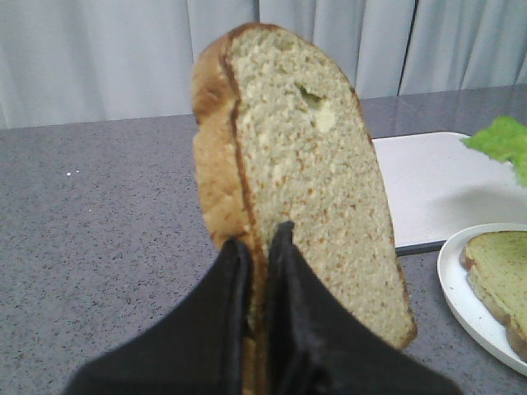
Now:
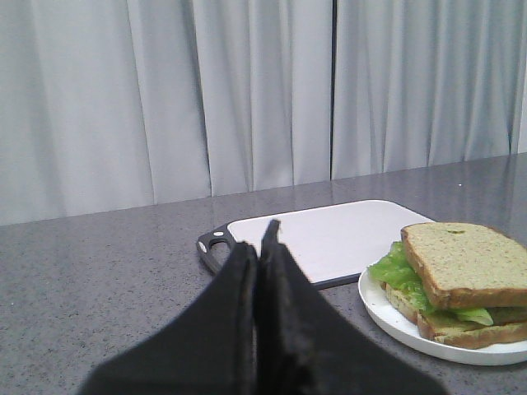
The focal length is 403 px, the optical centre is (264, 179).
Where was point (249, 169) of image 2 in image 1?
hidden
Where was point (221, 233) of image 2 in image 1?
hidden
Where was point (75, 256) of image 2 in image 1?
[117, 176]
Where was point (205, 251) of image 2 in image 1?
hidden
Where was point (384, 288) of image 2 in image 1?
[467, 269]
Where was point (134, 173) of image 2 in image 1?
[177, 77]
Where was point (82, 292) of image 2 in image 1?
[126, 227]
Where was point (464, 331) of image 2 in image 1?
out of view
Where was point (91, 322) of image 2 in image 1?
[137, 271]
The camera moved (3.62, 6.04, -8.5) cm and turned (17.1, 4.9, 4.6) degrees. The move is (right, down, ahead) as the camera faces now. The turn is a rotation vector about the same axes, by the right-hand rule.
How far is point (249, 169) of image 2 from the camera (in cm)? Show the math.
In image 1: hidden, so can't triangulate
Estimated depth ≈ 86.0 cm
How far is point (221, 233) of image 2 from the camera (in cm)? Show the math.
In image 1: hidden, so can't triangulate
Estimated depth ≈ 62.2 cm
